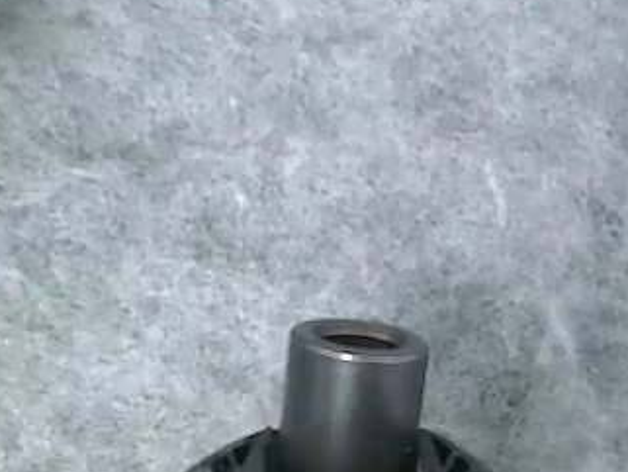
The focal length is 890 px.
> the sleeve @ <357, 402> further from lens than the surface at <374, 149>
Nope.
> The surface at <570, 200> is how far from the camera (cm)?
17.0cm.
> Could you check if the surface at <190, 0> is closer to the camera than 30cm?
Yep.
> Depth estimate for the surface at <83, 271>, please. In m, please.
0.168m.
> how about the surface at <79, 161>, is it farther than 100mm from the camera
Yep.
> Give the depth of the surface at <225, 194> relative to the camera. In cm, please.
17.1cm.
